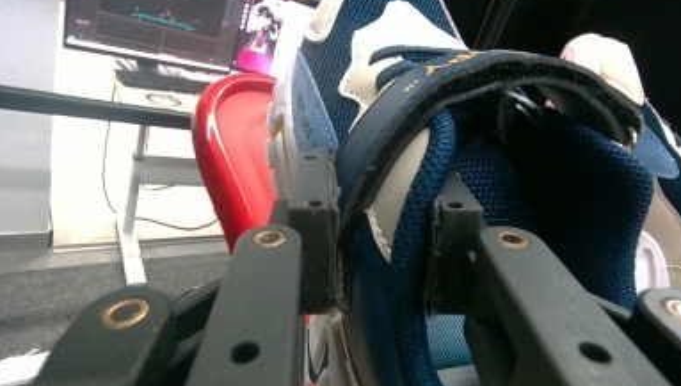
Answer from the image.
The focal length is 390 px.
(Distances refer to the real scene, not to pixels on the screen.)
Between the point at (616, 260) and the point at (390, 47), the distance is 0.100 metres.
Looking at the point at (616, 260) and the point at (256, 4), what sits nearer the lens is the point at (616, 260).
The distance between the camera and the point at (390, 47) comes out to 0.143 metres.
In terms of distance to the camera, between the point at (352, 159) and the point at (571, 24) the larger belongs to the point at (571, 24).
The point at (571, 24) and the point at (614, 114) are 1.601 metres apart.
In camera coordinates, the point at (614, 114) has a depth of 0.096 metres.
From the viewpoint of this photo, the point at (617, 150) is 0.092 metres away.
